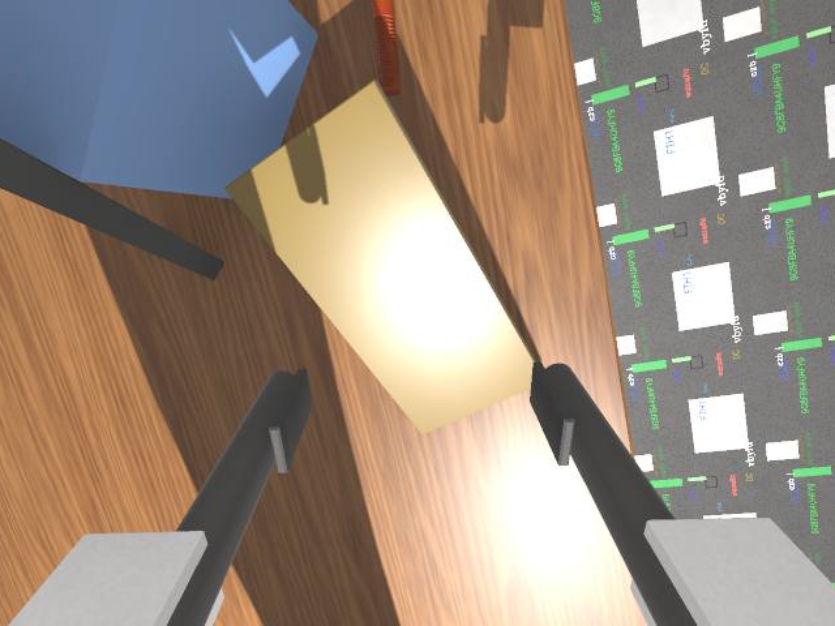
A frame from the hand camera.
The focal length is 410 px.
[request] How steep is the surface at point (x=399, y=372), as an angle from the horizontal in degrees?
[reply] 20 deg
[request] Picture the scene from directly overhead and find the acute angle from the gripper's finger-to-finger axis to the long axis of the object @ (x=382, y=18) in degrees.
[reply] 87 deg
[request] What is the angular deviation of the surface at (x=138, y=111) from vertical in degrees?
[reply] 0 deg
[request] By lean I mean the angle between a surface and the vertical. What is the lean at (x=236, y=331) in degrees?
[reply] 90 deg
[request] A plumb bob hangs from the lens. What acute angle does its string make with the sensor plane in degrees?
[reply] 74 deg
